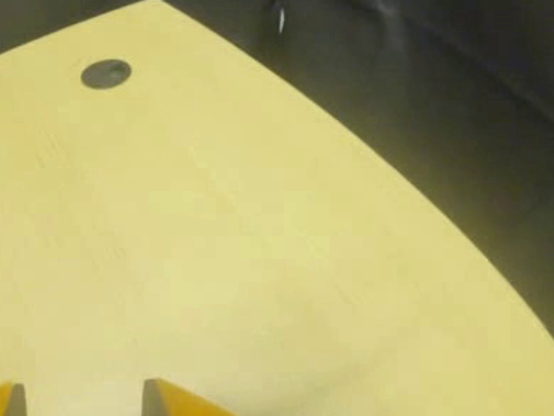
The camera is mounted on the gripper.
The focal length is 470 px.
The desktop at (166, 237) appears at a camera distance of 31.5 cm.
Along the camera's viewing axis, the spot at pixel (239, 128) is 39.2 cm out.
The camera is separated from the spot at pixel (218, 170) by 35.9 cm.
The depth of the spot at pixel (359, 326) is 28.7 cm.
Checking the spot at pixel (26, 159) against the spot at pixel (448, 319), the one with less depth is the spot at pixel (448, 319).
